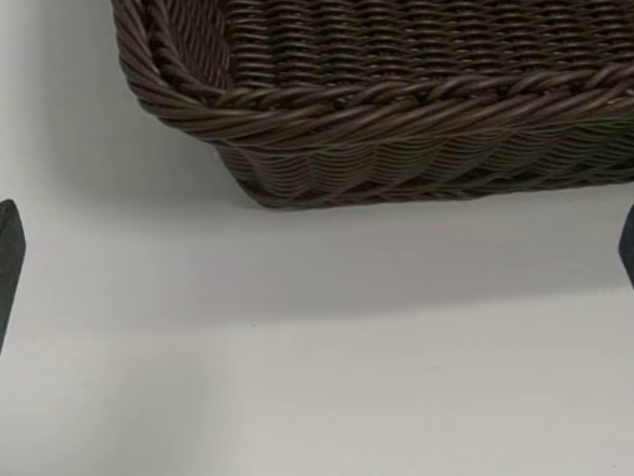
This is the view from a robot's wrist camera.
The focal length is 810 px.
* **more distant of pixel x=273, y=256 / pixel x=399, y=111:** Pixel x=273, y=256
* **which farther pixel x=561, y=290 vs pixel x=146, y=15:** Pixel x=561, y=290
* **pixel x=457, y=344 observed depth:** 29.9 centimetres
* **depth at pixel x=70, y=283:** 30.4 centimetres
